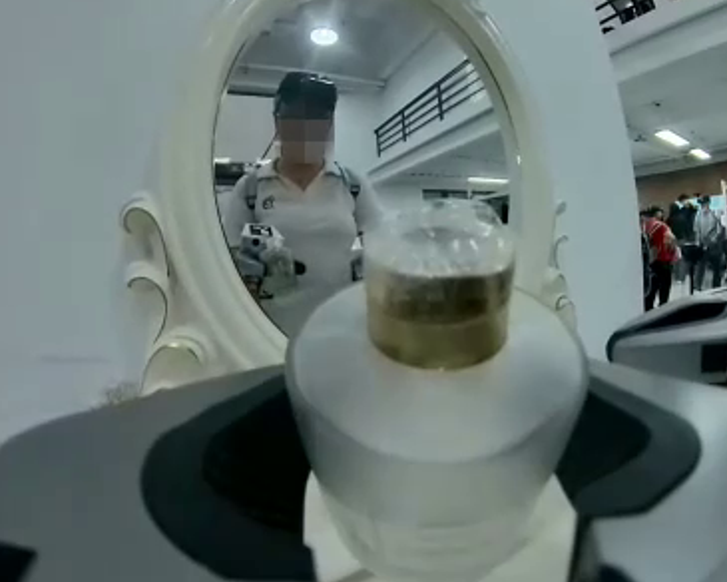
| point column 168, row 214 range from camera | 10.7 inches. |
| point column 606, row 331 z-depth | 23.3 inches. |
| point column 562, row 154 depth (from camera) | 18.4 inches. |
| point column 640, row 80 z distance from camera | 55.8 inches. |
| point column 486, row 12 camera depth | 13.1 inches. |
| camera depth of point column 590, row 311 | 21.6 inches. |
| point column 425, row 40 camera distance | 14.8 inches. |
